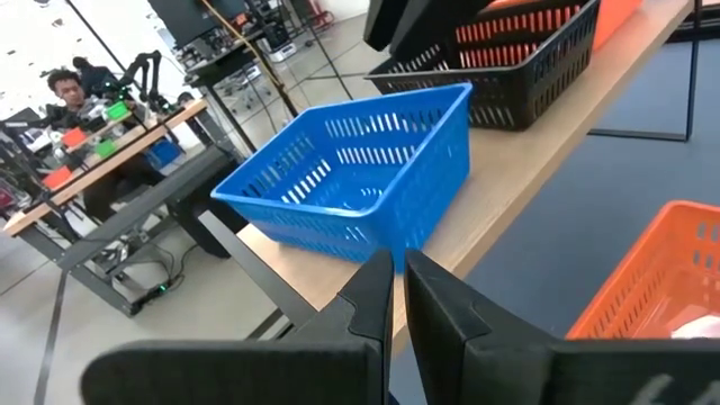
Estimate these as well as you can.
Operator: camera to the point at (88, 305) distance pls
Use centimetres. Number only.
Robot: 290.9
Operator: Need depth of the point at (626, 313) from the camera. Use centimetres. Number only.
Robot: 25.2
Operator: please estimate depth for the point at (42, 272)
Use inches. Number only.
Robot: 157.4
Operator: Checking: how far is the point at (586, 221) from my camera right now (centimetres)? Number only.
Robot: 35.6
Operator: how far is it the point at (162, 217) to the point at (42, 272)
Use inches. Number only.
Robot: 105.0
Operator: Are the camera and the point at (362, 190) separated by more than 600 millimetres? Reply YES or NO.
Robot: NO
